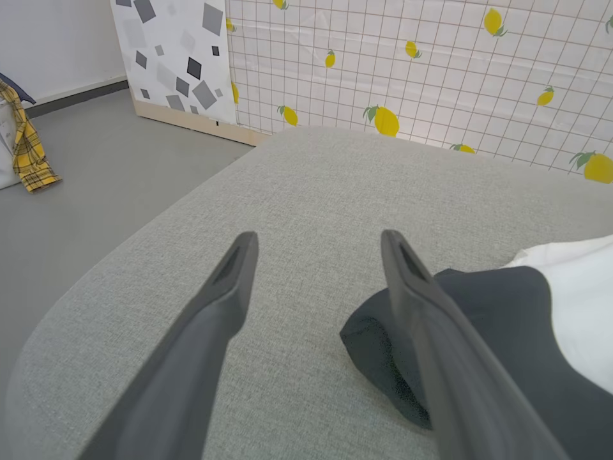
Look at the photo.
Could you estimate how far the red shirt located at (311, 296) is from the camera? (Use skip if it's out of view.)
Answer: skip
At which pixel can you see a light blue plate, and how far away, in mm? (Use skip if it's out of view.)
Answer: skip
Taking 600 mm as the threshold, is the lemon-printed screen located at (474, 76) beyond it from the camera? True or false? (Use skip if it's out of view.)
Answer: true
